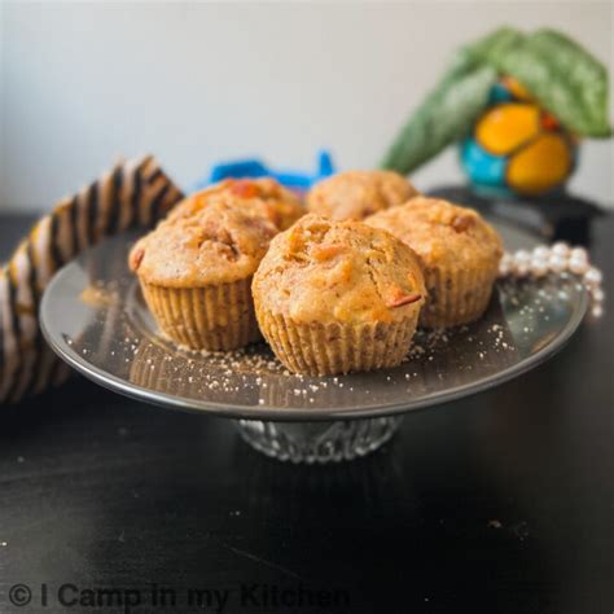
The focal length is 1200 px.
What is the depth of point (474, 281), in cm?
54.1
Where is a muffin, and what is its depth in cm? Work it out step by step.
Pixel: (338, 297)
Opposite edges: (253, 286), (420, 306)
Apparent span = sqrt((420 - 253)^2 + (306 - 286)^2) = 168 px
Physical span ≈ 6.9 cm
Distance from the camera = focal length * physical span / apparent span = 1200 * 6.9 / 168 = 49.3 cm
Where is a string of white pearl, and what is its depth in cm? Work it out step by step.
Pixel: (558, 266)
Opposite edges: (505, 253), (601, 281)
Apparent span = sqrt((601 - 505)^2 + (281 - 253)^2) = 100 px
Physical span ≈ 4.9 cm
Distance from the camera = focal length * physical span / apparent span = 1200 * 4.9 / 100 = 58.8 cm
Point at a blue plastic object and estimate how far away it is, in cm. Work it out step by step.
Pixel: (268, 172)
Opposite edges: (194, 185), (334, 171)
Apparent span = sqrt((334 - 194)^2 + (185 - 171)^2) = 141 px
Physical span ≈ 8.0 cm
Distance from the camera = focal length * physical span / apparent span = 1200 * 8.0 / 141 = 68.1 cm
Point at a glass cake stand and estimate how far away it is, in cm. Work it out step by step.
Pixel: (277, 395)
Opposite edges: (48, 341), (553, 352)
Apparent span = sqrt((553 - 48)^2 + (352 - 341)^2) = 505 px
Physical span ≈ 21.6 cm
Distance from the camera = focal length * physical span / apparent span = 1200 * 21.6 / 505 = 51.3 cm
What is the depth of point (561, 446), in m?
0.558
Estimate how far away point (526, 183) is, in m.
0.784
